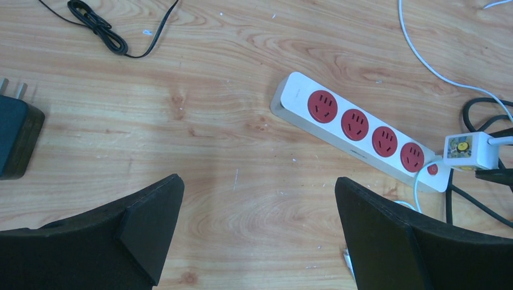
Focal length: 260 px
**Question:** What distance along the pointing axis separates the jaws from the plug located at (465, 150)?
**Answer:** Roughly 0.076 metres.

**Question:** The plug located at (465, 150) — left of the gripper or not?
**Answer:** no

